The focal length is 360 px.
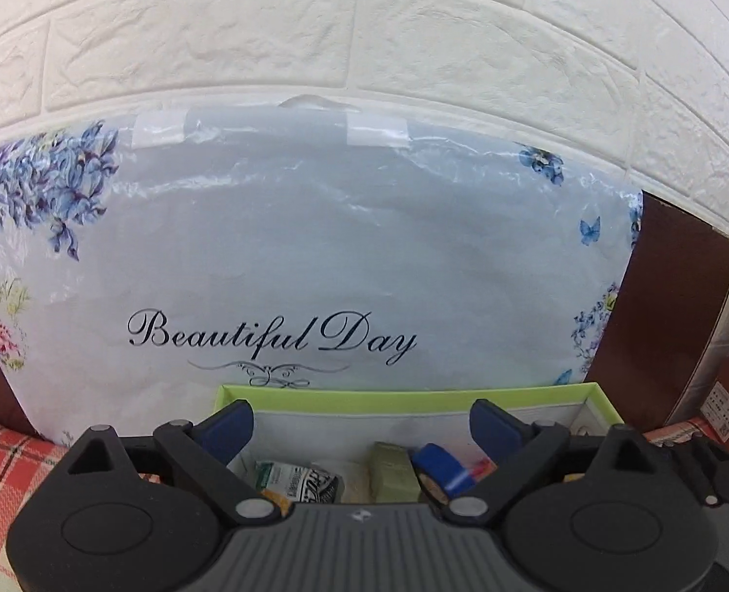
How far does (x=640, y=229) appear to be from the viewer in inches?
7.75

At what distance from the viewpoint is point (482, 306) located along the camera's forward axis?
0.673 ft

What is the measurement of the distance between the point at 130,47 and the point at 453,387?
291 mm

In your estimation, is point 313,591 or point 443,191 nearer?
point 313,591

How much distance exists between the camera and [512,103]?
17.7 cm

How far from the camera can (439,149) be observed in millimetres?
165

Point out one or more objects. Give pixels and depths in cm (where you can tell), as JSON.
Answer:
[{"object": "green-rimmed box", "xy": [404, 394], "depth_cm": 22.0}, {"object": "white brick wall", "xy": [366, 44], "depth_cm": 15.6}, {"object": "blue tape roll", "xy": [439, 465], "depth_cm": 21.6}, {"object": "red plaid cloth", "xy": [4, 471]}, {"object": "printed packet", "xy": [303, 479], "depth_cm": 21.5}, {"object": "green carton", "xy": [391, 471], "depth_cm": 21.4}]

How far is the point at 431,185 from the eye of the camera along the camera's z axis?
17.2cm

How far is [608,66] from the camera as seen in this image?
16.5 centimetres

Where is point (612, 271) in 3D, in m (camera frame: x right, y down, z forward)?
(0.171, -0.019, 0.208)

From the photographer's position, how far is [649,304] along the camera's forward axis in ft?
0.743

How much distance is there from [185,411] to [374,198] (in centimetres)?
18.6

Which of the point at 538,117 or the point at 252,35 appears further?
the point at 538,117

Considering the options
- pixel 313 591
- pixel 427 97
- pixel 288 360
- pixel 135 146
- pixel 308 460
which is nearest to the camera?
pixel 313 591

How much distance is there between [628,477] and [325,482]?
0.653 feet

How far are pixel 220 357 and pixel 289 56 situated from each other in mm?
174

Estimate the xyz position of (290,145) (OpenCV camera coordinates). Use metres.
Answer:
(-0.034, -0.070, 0.156)

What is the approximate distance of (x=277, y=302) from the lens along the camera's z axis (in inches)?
7.42
